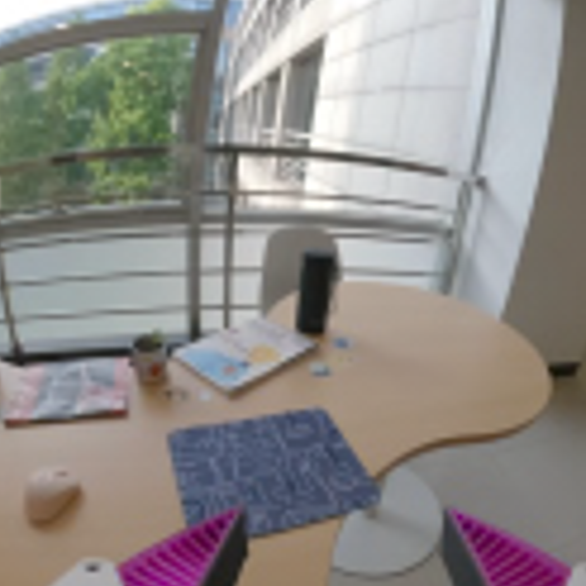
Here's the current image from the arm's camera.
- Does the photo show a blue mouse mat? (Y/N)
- Y
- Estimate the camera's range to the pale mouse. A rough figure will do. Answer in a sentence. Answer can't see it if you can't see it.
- The pale mouse appears at a camera distance of 0.5 m.
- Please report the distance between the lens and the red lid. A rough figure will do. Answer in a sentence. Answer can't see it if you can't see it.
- can't see it
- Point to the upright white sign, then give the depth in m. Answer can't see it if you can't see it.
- can't see it
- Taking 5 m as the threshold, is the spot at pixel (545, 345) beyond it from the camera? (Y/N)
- N
